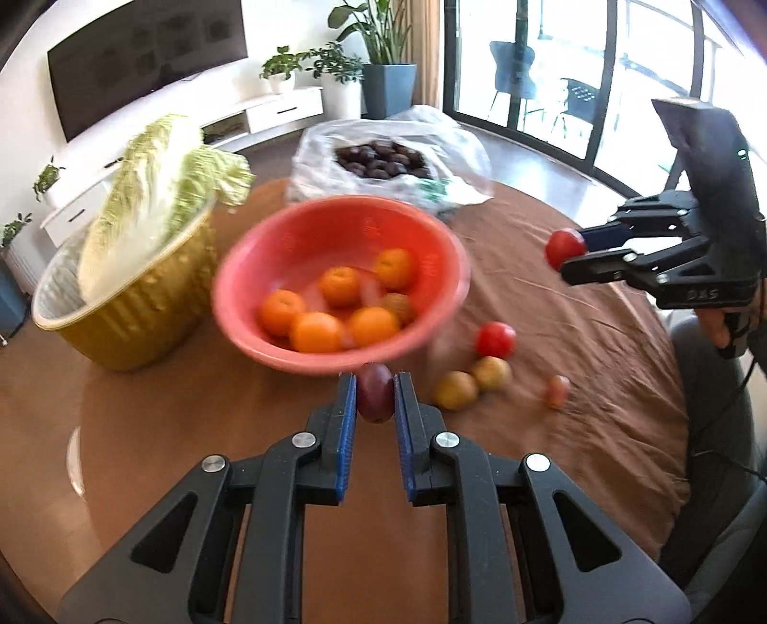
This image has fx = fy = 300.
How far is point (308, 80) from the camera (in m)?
1.61
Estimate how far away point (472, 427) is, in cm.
18.6
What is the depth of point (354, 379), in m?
0.11
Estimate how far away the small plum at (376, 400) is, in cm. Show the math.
True size ≈ 2.5 cm
Edge pixels: (376, 362), (376, 423)
Size in pixels = 423 − 362 = 61 px
Distance = focal length × true size ÷ size in pixels = 300 × 2.5 ÷ 61 = 12.3 cm
